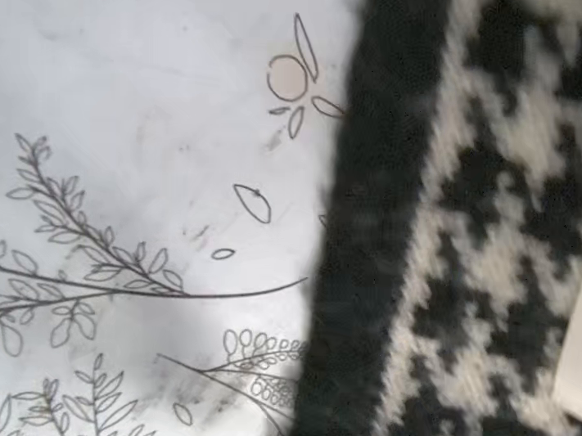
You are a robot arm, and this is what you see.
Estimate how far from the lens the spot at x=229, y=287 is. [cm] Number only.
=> 11.9
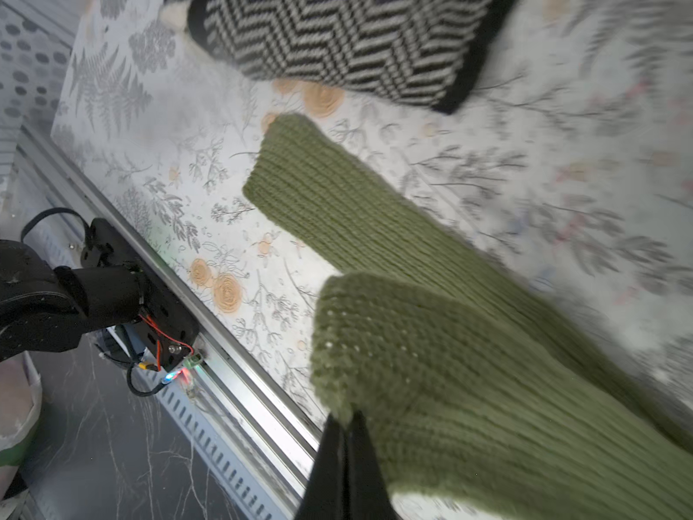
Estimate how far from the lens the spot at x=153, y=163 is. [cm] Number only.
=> 32.8
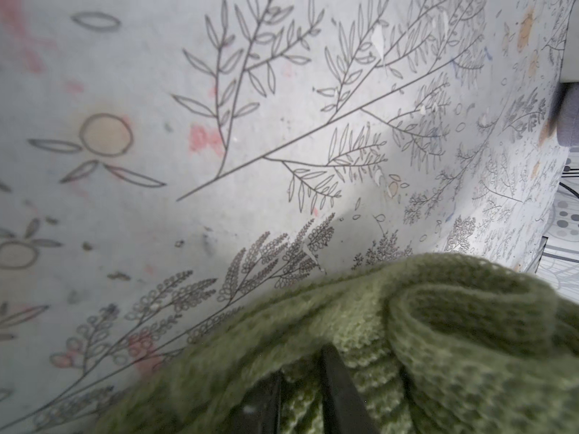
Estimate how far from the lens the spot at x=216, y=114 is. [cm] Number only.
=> 6.2
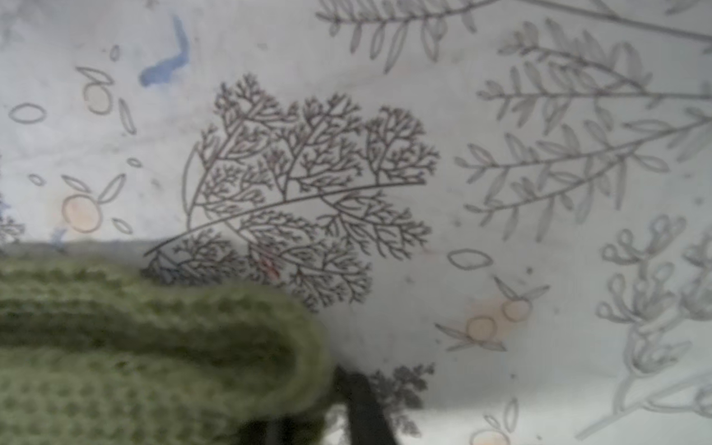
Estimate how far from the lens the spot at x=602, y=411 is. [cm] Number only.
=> 10.5
